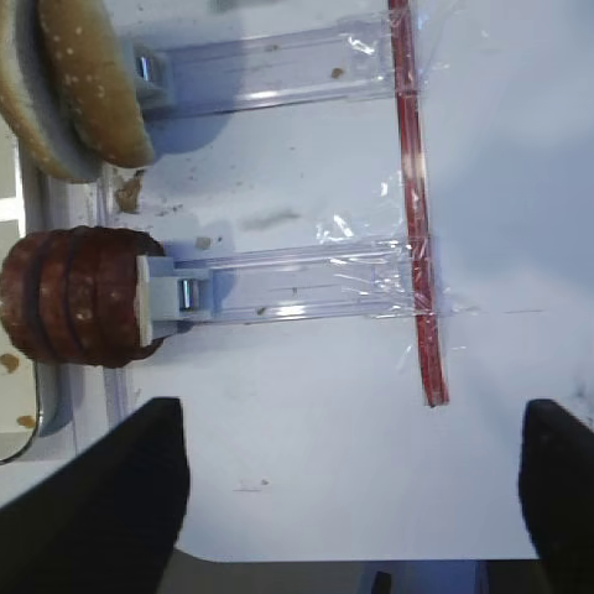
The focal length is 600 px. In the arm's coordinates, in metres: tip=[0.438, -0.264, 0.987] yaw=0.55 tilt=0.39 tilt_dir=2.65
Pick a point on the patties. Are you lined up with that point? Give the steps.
Patties: at (72, 297)
Spot straight below the gripper: (426, 329)
Offset right in the picture ≈ -0.145 m
Offset up in the picture ≈ 0.018 m
Picture right, in the arm's axes = (cos(yaw), sin(yaw)) = (cos(0.55), sin(0.55)) = (0.853, 0.523)
Picture up, in the arm's axes = (-sin(yaw), cos(yaw)) = (-0.523, 0.853)
Move = offset right * picture right + offset up * picture up = -0.145 * (0.853, 0.523) + 0.018 * (-0.523, 0.853) = (-0.133, -0.060) m
New position = tip + move = (0.438, -0.264) + (-0.133, -0.060) = (0.305, -0.324) m
Length of the move = sqrt((-0.133)^2 + (-0.060)^2) = 0.146 m
Lined up (within 0.02 m)? 0.146 >= 0.02, so no
